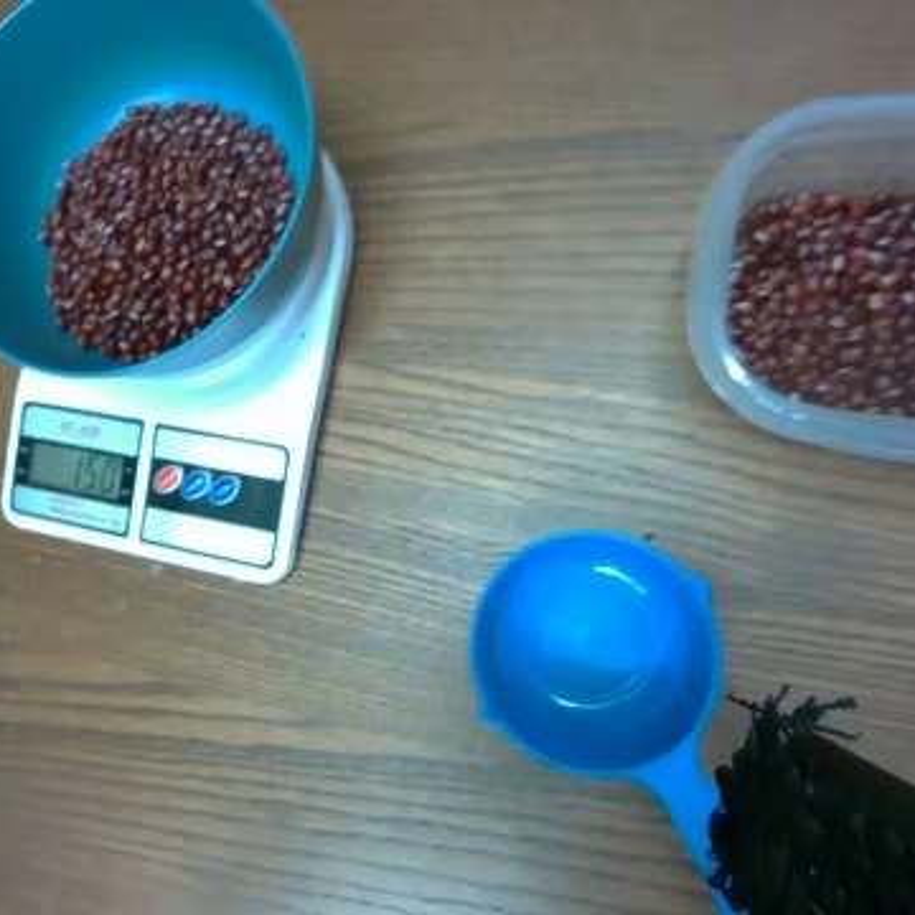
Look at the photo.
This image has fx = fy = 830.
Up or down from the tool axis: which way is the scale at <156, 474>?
Down
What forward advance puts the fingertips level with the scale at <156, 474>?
~27 cm
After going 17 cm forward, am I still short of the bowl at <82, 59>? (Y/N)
Y
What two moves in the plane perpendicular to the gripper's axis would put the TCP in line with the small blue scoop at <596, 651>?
Right 10 cm; down 13 cm
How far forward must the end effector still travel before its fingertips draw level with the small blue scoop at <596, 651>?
~19 cm
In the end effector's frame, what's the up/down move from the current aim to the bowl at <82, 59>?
Up 8 cm
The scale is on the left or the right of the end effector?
Left
